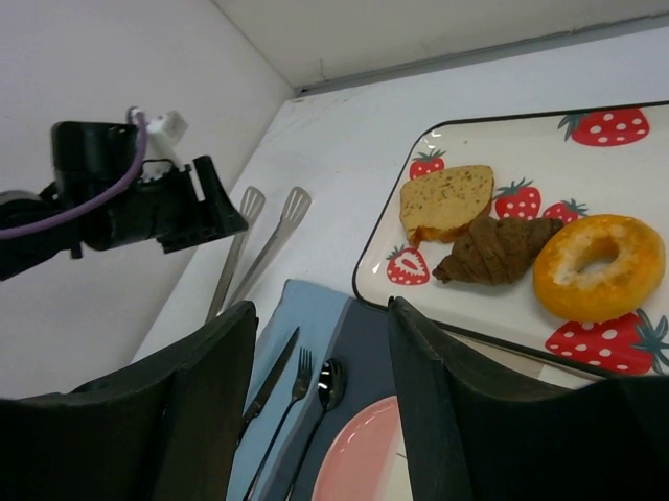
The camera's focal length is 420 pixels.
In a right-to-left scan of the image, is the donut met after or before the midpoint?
before
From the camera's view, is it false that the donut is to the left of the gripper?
yes
